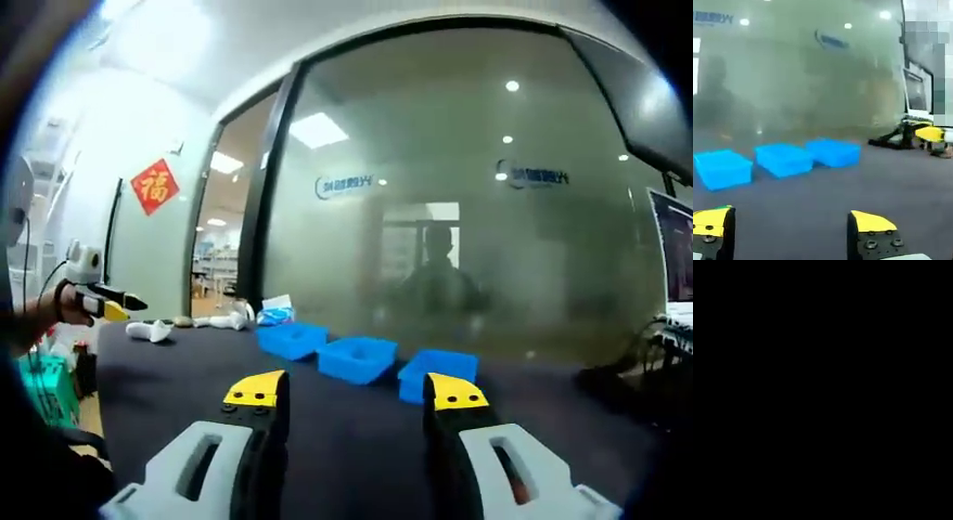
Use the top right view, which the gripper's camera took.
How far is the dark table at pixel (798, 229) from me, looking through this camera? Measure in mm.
259 mm.

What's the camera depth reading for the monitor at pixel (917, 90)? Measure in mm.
1006 mm.

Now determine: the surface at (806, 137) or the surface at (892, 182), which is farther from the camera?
The surface at (806, 137).

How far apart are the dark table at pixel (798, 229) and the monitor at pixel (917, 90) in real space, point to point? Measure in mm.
1035 mm.

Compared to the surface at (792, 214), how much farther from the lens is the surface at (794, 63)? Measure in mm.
477 mm.

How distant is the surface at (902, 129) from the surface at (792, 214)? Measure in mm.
749 mm.

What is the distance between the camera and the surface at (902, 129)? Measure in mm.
878 mm.

